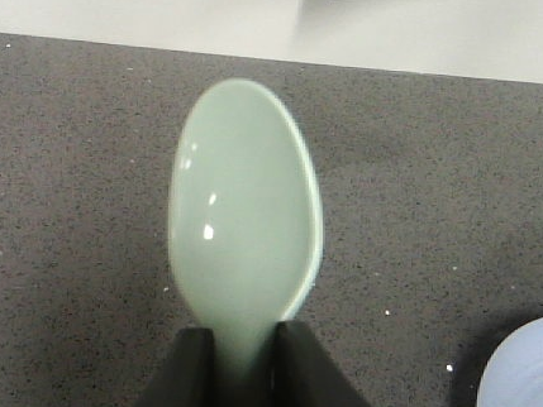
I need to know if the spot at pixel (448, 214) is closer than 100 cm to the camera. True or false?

true

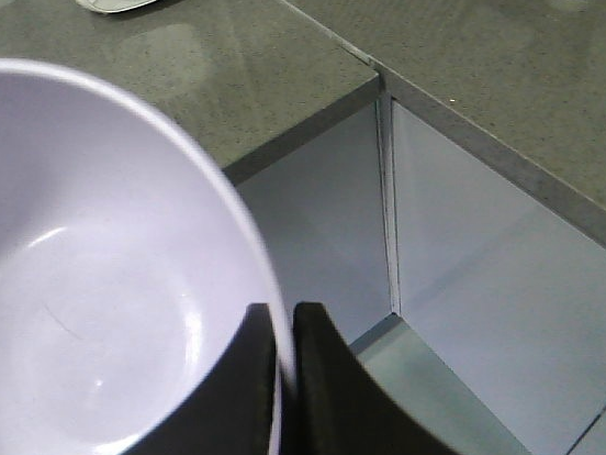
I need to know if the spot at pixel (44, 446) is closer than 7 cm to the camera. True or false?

false

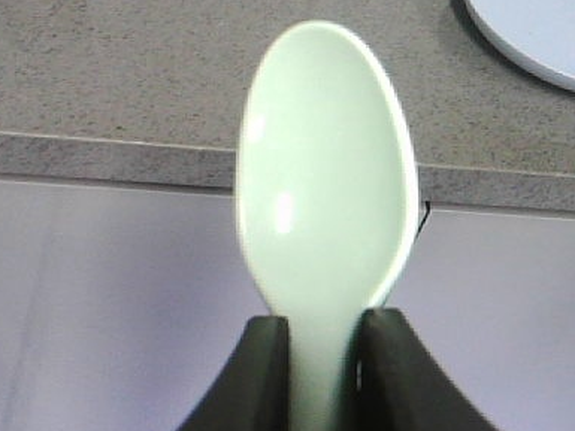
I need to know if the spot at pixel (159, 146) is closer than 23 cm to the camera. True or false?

false

